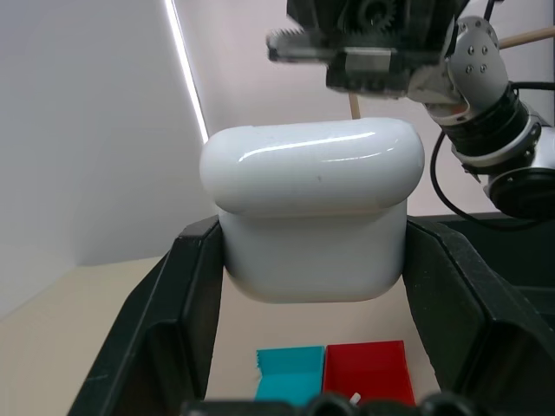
how about the case at (312, 216), is it farther than 6.9 inches from the camera
Reply YES or NO.

NO

Measure the surface at (187, 53) to the surface at (462, 30), straight line. I need it in inches. Number only.

37.0

Is the surface at (187, 53) at less than 20 inches from the camera? Reply YES or NO.

NO

How far off is the surface at (249, 386) from whoever took this picture in inches? Number only.

13.5

